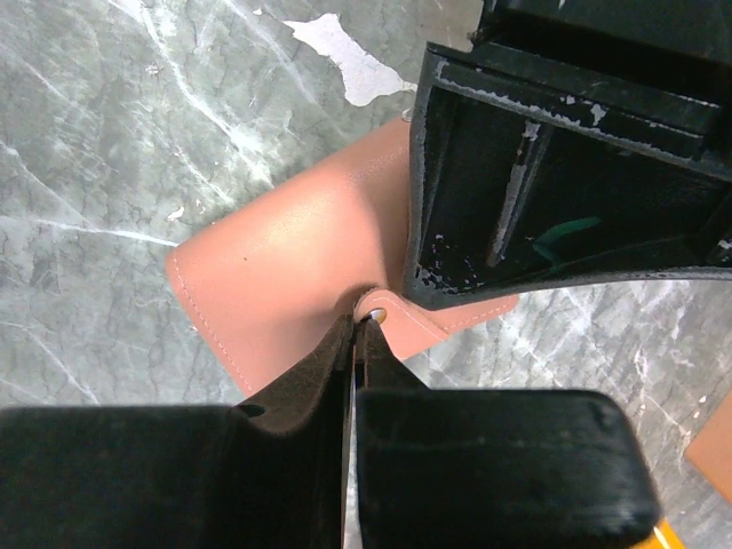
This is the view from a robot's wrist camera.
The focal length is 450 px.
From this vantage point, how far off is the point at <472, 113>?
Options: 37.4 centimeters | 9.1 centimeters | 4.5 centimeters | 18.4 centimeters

9.1 centimeters

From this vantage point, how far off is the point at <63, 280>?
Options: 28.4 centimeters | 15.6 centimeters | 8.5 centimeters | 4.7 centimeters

15.6 centimeters

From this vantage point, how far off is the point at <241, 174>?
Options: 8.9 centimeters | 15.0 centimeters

15.0 centimeters

